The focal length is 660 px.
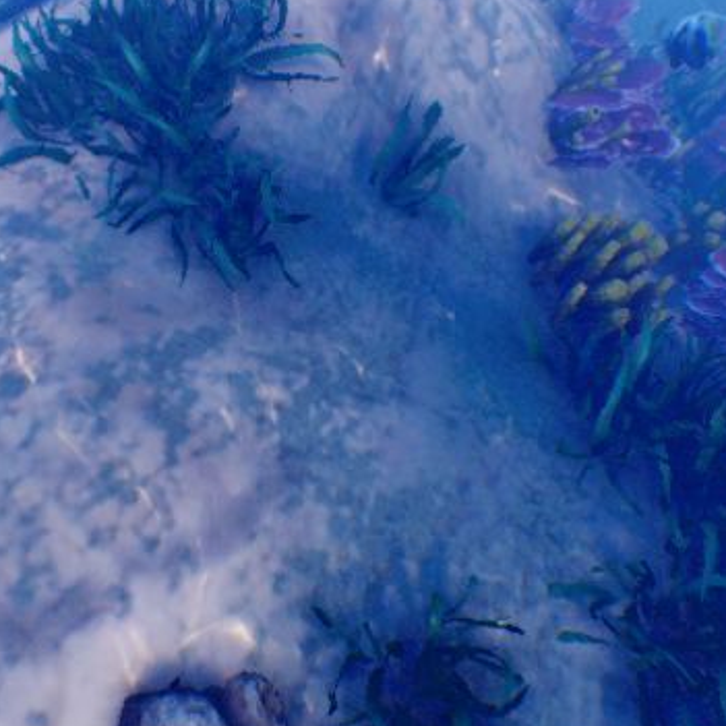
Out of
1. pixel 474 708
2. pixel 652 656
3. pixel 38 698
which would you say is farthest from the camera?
pixel 652 656

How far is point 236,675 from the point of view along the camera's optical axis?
13.9ft

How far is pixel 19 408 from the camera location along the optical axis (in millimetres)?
4331

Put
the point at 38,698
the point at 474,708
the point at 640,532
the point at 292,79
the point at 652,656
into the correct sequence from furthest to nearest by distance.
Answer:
the point at 292,79, the point at 640,532, the point at 652,656, the point at 474,708, the point at 38,698

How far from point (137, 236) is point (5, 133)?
2169 mm

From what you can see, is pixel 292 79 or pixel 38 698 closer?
pixel 38 698

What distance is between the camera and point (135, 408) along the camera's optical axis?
458 centimetres

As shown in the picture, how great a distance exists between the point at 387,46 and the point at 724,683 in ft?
19.2

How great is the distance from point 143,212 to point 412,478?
3.17 metres

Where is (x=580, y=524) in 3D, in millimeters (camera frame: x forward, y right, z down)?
(5530, 1612, 1218)

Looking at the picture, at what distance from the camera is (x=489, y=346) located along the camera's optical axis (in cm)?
617

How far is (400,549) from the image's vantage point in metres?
5.01

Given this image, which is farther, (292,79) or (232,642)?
(292,79)

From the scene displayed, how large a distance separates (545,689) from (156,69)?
592 centimetres

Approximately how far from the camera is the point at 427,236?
6591mm

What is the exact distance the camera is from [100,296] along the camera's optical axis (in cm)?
497

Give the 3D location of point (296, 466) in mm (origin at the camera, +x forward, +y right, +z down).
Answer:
(4965, -519, 757)

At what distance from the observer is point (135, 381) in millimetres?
4700

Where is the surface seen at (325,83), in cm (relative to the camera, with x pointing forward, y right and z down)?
(644, -39, -279)

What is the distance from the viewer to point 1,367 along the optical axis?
448 cm

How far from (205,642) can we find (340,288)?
3.15 meters

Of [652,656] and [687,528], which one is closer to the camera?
[652,656]

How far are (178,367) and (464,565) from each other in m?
2.56
